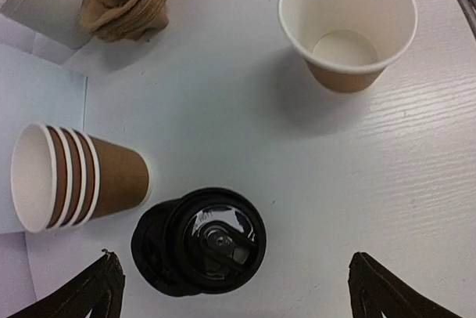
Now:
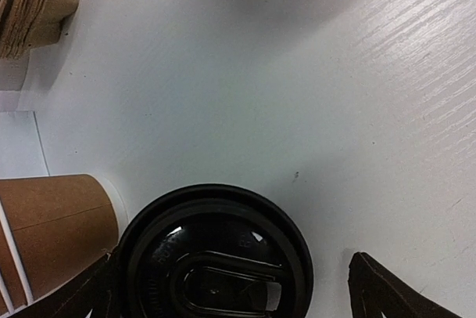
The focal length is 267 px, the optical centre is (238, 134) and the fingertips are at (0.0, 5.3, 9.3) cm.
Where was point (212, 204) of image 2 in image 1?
[233, 201]
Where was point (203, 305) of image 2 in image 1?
[212, 246]
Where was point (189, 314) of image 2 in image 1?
[205, 248]
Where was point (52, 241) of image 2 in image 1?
[114, 188]
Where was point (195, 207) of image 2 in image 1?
[224, 200]
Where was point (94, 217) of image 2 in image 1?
[139, 181]
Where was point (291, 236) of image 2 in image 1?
[262, 230]
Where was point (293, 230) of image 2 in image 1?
[263, 228]
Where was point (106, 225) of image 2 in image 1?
[143, 188]
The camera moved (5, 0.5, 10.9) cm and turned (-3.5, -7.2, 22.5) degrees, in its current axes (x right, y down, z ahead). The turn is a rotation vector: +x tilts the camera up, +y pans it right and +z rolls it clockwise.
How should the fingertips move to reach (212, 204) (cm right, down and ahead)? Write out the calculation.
In image 1: (233, 201)
Lens distortion: small
With the camera's turn undone = (233, 201) rotated by (3.5, 7.2, -22.5) degrees = (289, 175)
Shift in x = 289 - 212 = 77 px
Pixels from centre = 289 - 238 = 51 px
Depth = (focal length * move right - pixels from centre * move ahead) / shift = (267 * 5 - 51 * 10.9) / 77 = (1335 - 555.9) / 77 = 779.1 / 77 = 10.1 cm
Right of the camera = (x - centre x) * depth / focal length = (212 - 238) * 10.1 / 267 = -1.0 cm
Down from the camera = (y - centre y) * depth / focal length = (204 - 134) * 10.1 / 267 = 2.6 cm
Offset = (right, down, depth) - fingertips = (-1.0, 2.6, 10.1) - (0.0, 5.3, 9.3) = (-1.0, -2.7, 0.8) cm
Between the fingers? no
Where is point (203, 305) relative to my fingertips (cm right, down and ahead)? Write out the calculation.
In image 1: (212, 246)
Lens distortion: too large to triangulate
Estimated depth ~ 9.4 cm
Right of the camera ~ -1.4 cm
Down from the camera ~ 7.1 cm
Offset = (right, down, depth) - fingertips = (-1.4, 7.1, 9.4) - (0.0, 5.3, 9.3) = (-1.4, 1.8, 0.1) cm
Between the fingers? maybe
